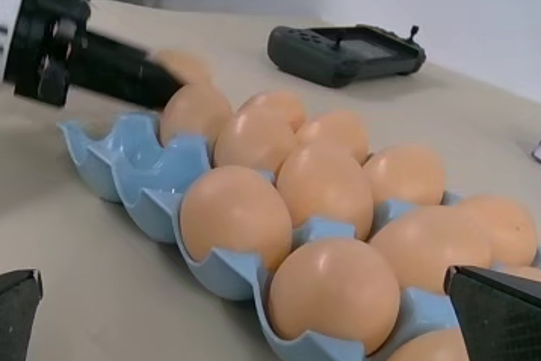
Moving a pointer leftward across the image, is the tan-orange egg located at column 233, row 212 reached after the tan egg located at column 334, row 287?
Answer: yes
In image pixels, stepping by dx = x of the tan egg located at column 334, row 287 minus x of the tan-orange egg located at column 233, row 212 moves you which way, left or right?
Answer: right
